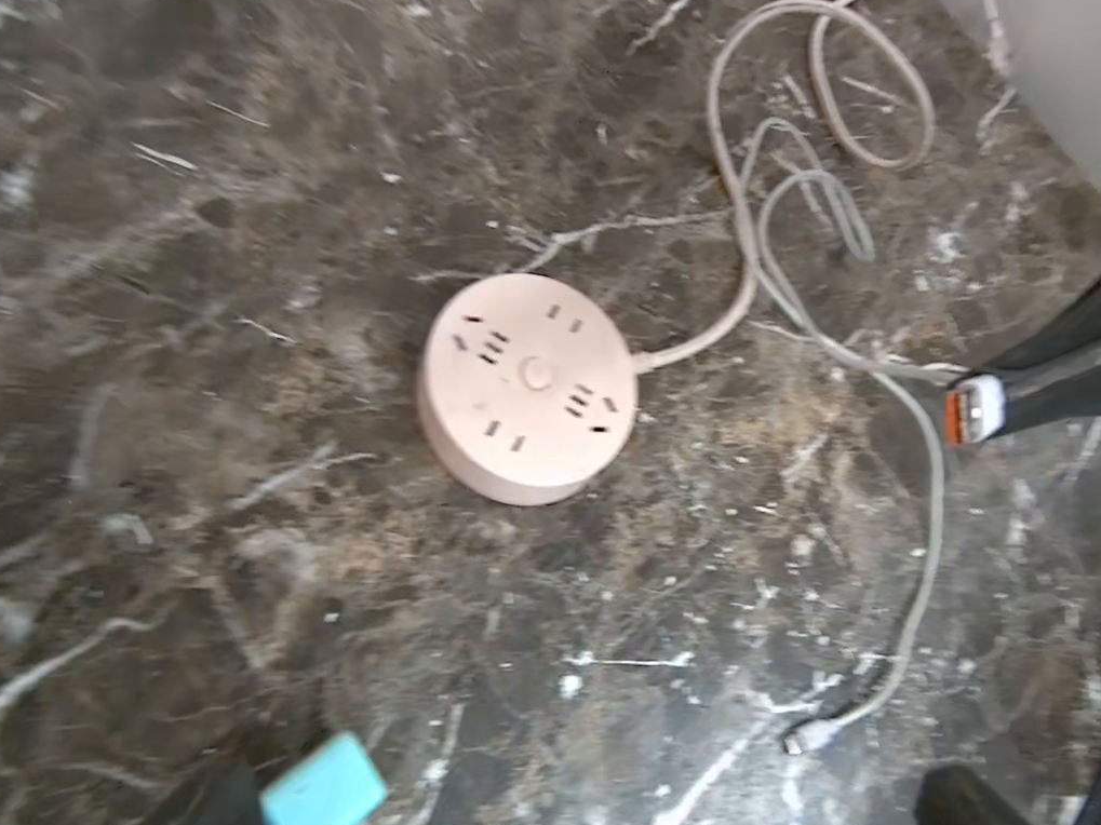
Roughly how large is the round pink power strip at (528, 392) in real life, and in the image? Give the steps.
Real size ≈ 9.9 cm
Opposite edges: (432, 328), (618, 452)
Size in pixels = √((618 - 432)² + (452 - 328)²) = 224 px
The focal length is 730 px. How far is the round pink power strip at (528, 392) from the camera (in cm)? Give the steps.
Distance = focal length · real size / size in pixels = 730 · 9.9 / 224 = 32.3 cm
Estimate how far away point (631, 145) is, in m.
0.452
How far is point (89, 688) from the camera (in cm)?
26.1
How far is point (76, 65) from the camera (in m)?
0.346
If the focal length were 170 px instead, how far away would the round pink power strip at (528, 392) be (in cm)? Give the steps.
Distance = focal length · real size / size in pixels = 170 · 9.9 / 224 = 7.5 cm
